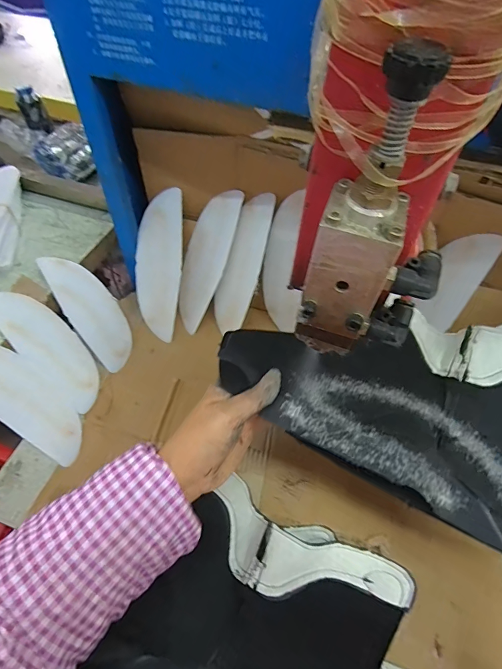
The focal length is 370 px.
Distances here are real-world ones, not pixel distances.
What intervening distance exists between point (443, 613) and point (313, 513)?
0.514 feet

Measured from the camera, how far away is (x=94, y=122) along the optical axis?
16.73 inches

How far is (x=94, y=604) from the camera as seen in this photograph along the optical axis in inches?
10.59

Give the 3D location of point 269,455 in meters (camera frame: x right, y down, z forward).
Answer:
(0.024, 0.152, 0.471)

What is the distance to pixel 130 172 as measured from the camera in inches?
19.60

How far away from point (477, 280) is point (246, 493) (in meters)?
0.367

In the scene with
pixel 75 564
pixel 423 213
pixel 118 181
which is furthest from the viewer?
pixel 118 181

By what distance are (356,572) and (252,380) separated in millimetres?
192

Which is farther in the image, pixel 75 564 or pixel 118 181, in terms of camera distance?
pixel 118 181

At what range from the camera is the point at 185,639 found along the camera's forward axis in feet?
1.086

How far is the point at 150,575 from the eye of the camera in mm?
298

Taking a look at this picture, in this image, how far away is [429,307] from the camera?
1.634 feet

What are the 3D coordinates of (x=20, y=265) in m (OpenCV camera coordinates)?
(-0.376, -0.113, 0.611)

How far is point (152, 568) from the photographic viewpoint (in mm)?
294

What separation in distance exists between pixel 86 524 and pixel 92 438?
9.18 inches

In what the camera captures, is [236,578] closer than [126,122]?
Yes

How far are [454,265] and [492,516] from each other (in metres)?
0.290

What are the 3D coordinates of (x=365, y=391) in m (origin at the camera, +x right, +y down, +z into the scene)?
(0.101, 0.050, 0.328)

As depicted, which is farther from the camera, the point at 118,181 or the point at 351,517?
the point at 118,181

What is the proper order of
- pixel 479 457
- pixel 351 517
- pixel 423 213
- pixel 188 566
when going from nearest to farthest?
pixel 423 213
pixel 479 457
pixel 188 566
pixel 351 517

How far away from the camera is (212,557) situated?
0.365m

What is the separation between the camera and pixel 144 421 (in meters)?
0.502

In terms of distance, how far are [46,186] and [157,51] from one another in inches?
19.06
